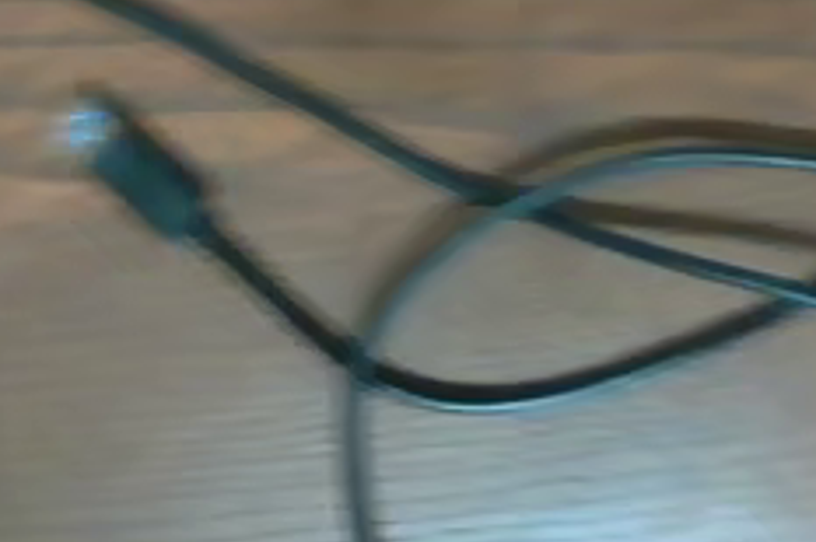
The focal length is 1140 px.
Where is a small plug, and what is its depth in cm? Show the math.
Pixel: (134, 162)
Edges: (76, 106), (200, 230)
Apparent size = √((200 - 76)² + (230 - 106)²) = 175 px
True size ≈ 4.2 cm
Distance from the camera = focal length × true size / apparent size = 1140 × 4.2 / 175 = 27.4 cm
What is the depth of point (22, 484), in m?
0.270
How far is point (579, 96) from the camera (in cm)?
27.0
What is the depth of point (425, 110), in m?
0.270
